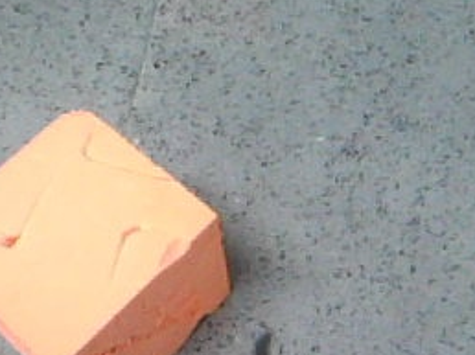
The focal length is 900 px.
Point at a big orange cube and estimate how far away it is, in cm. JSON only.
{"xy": [81, 249], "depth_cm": 25.1}
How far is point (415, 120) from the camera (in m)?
0.332
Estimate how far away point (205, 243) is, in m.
0.258
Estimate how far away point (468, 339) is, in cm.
29.3
